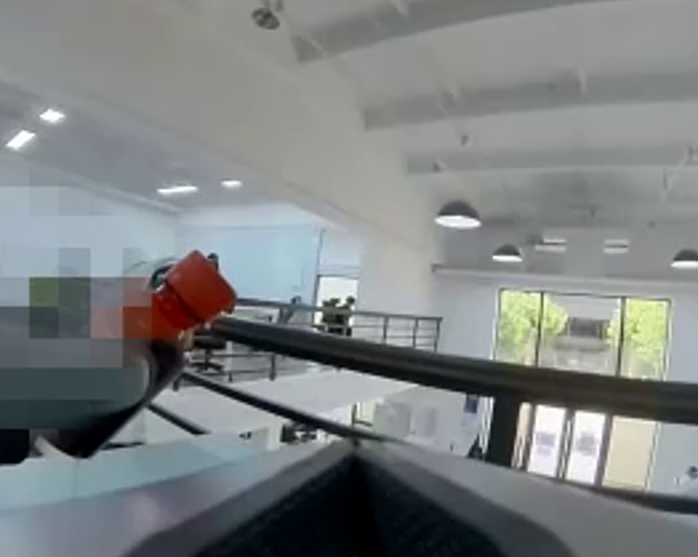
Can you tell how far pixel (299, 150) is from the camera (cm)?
~431.6 cm
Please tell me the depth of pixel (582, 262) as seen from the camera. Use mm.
~5320 mm
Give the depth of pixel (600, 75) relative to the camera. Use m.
~3.376 m
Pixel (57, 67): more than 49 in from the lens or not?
yes
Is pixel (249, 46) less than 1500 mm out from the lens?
no
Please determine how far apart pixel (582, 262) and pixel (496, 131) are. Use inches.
~92.9 in
